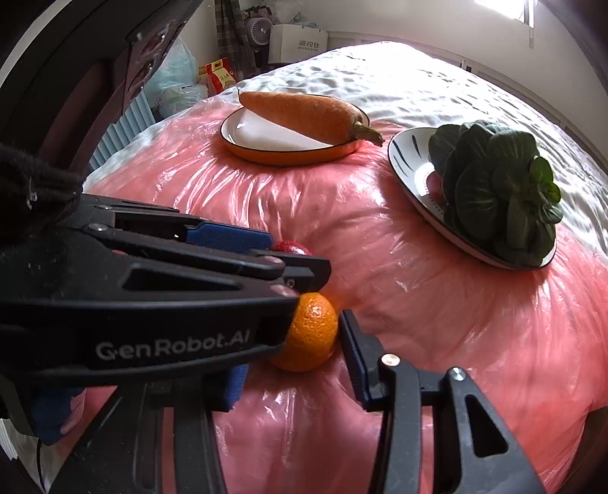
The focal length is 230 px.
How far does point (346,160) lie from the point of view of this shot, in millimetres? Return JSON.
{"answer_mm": 200}

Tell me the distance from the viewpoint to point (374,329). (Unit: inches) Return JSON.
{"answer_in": 4.5}

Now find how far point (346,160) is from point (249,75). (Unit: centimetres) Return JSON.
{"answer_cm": 174.8}

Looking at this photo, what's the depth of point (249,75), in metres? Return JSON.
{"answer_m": 1.349}

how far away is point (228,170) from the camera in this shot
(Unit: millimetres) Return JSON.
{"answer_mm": 201}

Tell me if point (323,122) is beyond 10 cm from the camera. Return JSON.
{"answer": true}

